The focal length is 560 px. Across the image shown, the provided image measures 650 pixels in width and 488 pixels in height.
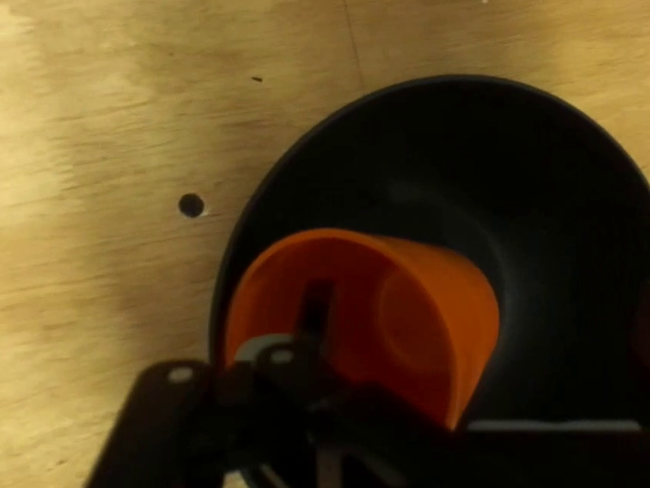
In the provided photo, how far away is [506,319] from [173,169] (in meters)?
0.160

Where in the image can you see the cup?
(461, 290)

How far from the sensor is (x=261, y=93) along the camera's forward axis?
236mm

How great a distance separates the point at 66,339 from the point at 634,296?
22.5 cm

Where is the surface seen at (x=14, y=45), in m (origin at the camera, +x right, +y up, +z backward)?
(-0.114, 0.073, -0.221)

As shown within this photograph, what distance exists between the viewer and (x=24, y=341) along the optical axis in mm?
227

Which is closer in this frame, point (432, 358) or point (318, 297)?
point (318, 297)

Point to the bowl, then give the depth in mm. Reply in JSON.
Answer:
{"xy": [541, 192], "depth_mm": 226}

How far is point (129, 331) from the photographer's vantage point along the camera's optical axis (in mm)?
234

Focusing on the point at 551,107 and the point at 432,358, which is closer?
the point at 551,107

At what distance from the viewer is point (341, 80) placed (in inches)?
9.51

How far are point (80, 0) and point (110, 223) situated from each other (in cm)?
8.5

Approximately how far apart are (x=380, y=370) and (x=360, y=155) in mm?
92

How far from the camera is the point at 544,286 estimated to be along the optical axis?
247mm

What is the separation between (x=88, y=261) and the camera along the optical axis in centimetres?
23.0

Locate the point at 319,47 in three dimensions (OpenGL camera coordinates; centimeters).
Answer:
(-0.2, 8.3, -23.9)

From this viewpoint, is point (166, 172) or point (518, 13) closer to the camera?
point (166, 172)

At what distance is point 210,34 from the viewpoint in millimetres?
232

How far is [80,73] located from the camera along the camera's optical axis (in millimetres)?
225
